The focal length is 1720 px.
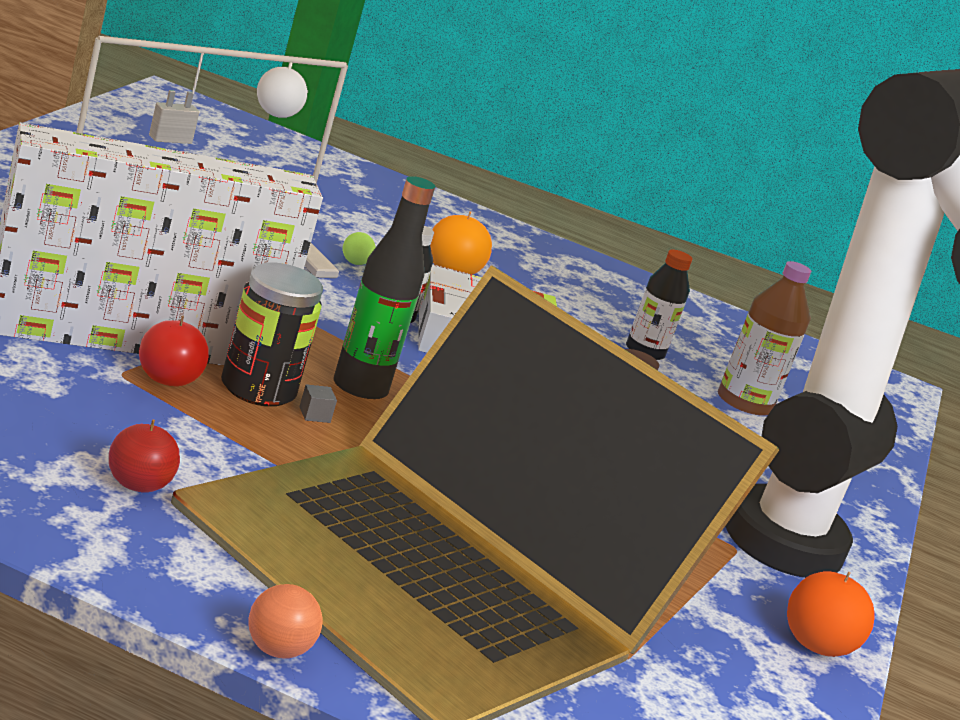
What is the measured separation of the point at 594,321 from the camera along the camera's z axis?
213.9 centimetres

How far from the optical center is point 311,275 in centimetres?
168.9

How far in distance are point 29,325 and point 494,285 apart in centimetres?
45.2

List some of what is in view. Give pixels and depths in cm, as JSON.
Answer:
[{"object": "bottle", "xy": [386, 299], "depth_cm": 172.2}, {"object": "laptop", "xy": [497, 511], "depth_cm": 156.5}]

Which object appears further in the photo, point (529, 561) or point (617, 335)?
point (617, 335)

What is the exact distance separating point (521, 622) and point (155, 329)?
0.470 meters

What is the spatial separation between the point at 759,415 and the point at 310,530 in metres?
0.723

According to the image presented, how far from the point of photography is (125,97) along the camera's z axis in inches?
93.41

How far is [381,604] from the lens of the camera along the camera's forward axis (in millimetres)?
1418

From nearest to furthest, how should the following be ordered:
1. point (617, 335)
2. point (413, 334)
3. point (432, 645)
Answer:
point (432, 645)
point (413, 334)
point (617, 335)

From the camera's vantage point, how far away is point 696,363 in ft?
6.935

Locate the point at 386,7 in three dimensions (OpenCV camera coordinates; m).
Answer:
(-0.249, -0.938, 4.582)

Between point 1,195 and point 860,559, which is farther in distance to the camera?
point 1,195

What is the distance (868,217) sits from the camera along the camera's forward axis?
1599 mm

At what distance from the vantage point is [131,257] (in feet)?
5.445

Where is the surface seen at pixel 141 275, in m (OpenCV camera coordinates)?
(-0.329, -0.082, 1.671)

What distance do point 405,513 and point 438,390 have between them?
0.138 m

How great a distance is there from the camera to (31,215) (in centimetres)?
161.3
